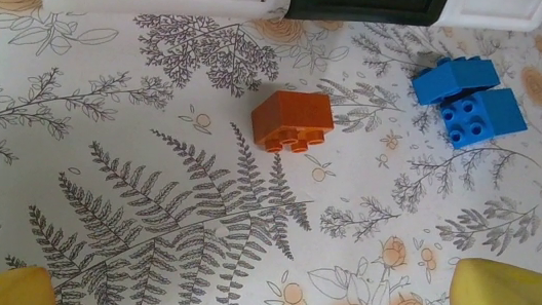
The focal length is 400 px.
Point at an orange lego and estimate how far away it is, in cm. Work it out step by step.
Pixel: (296, 120)
Opposite edges: (253, 121), (333, 121)
Size in the image = 333 - 253 = 80 px
Actual size ≈ 4.2 cm
Depth = focal length * actual size / size in the image = 400 * 4.2 / 80 = 21.0 cm
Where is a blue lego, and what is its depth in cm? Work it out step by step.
Pixel: (480, 116)
Opposite edges: (476, 92), (489, 139)
Size in the image = sqrt((489 - 476)^2 + (139 - 92)^2) = 49 px
Actual size ≈ 3.2 cm
Depth = focal length * actual size / size in the image = 400 * 3.2 / 49 = 26.1 cm
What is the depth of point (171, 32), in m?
0.220
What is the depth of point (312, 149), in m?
0.234
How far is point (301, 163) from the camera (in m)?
0.228
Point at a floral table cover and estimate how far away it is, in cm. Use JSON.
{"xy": [83, 149], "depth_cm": 18.3}
